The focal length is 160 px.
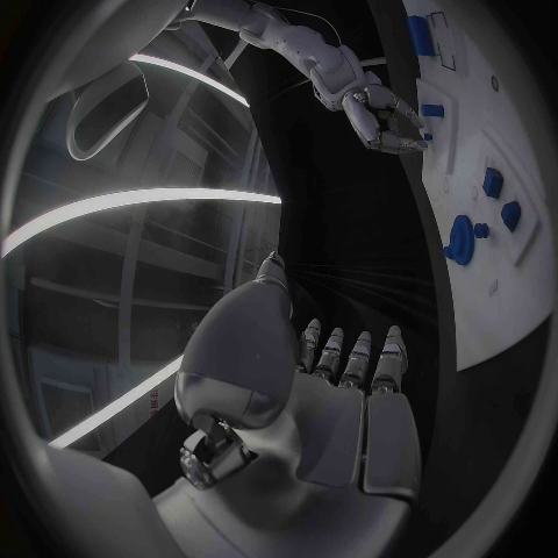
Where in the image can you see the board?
(501, 302)

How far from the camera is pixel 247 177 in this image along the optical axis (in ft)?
6.983

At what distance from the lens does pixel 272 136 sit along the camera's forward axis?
1230mm
